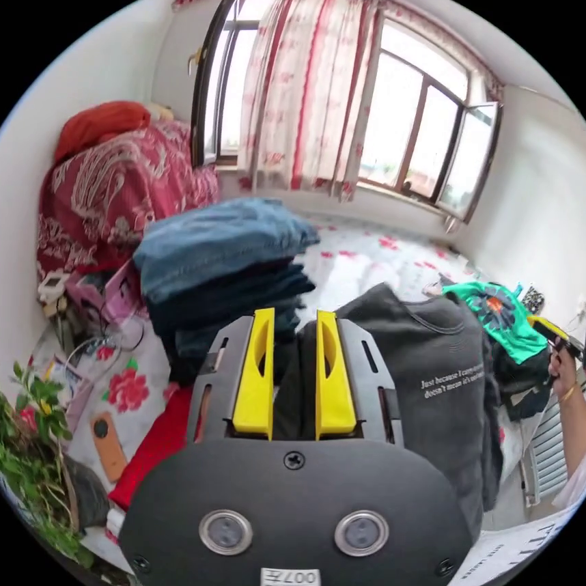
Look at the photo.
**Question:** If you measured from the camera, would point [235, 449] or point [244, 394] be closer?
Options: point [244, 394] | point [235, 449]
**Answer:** point [235, 449]

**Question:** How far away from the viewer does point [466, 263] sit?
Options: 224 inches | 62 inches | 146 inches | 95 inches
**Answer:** 62 inches

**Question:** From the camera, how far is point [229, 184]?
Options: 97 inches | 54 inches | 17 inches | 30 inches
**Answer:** 54 inches

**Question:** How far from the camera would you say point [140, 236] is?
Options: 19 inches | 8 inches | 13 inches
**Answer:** 19 inches

